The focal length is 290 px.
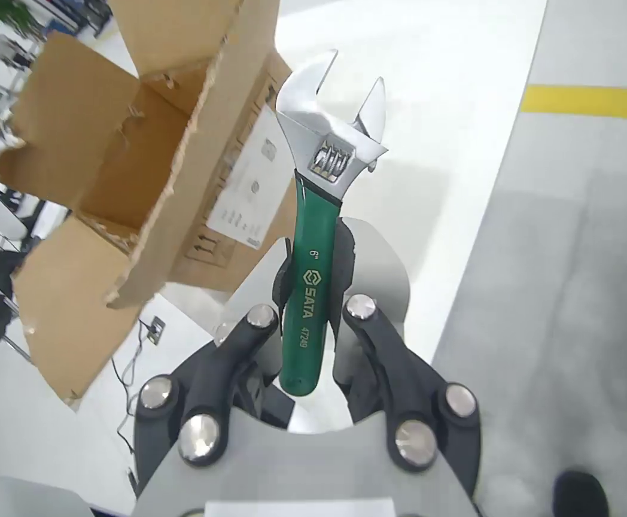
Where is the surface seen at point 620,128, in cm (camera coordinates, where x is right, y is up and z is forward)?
(81.6, 34.2, 66.8)

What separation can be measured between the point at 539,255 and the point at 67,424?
251.8 cm

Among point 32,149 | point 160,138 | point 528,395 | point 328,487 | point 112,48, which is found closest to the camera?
point 328,487

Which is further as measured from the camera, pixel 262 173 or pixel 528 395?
pixel 528 395

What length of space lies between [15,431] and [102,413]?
127.3cm

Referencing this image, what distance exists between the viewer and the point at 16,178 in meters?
0.352

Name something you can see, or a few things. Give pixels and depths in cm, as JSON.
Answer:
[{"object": "adjustable wrench", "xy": [329, 136], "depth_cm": 10.7}, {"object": "shoe", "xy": [583, 511], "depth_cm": 56.0}]

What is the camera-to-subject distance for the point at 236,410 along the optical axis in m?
0.065

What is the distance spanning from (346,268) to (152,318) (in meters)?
1.712

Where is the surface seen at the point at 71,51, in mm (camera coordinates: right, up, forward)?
(-335, 283, 354)

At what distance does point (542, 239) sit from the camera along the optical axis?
72.6cm

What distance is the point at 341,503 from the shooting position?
0.050 m

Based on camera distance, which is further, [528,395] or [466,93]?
[528,395]

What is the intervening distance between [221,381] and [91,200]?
1.555ft

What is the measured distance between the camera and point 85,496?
1.396m

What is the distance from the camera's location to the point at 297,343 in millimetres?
123

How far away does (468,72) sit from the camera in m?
0.302

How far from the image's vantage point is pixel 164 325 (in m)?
1.474
